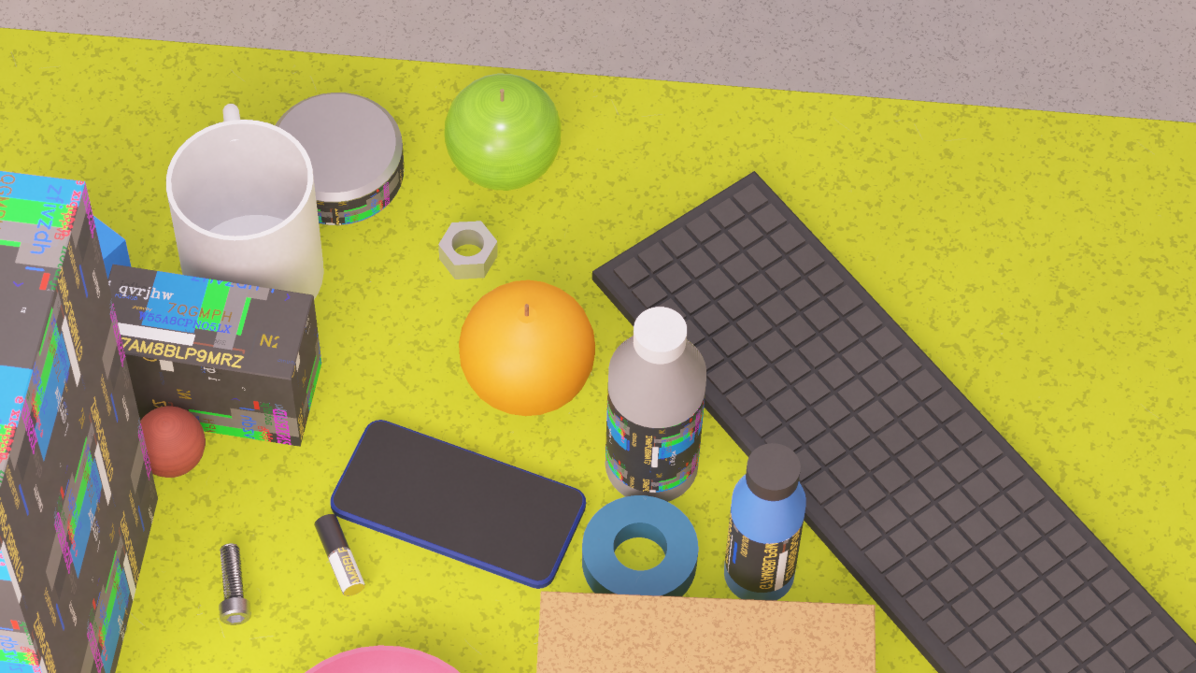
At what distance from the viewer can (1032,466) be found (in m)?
1.805

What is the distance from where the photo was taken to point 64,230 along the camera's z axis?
148.1 centimetres

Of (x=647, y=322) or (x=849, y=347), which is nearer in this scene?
(x=647, y=322)

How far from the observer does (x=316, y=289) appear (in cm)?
185.6

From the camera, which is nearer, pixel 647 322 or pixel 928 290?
pixel 647 322

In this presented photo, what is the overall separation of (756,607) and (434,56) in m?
1.366

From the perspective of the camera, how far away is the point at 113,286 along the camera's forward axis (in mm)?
1767

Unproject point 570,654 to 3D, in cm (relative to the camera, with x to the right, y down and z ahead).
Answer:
(-1.6, 18.0, 167.5)

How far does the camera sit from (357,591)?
5.738ft

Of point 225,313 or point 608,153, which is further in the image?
point 608,153

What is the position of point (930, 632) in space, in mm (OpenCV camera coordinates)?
(194, 173, 1730)

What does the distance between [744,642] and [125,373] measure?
379mm

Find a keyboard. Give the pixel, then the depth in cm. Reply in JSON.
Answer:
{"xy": [889, 451], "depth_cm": 179.2}

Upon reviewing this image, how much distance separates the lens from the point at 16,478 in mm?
1434

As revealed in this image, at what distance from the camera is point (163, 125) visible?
6.326ft

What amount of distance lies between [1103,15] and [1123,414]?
1.250 meters

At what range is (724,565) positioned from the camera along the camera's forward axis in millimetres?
1758

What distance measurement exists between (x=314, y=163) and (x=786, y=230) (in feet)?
0.988
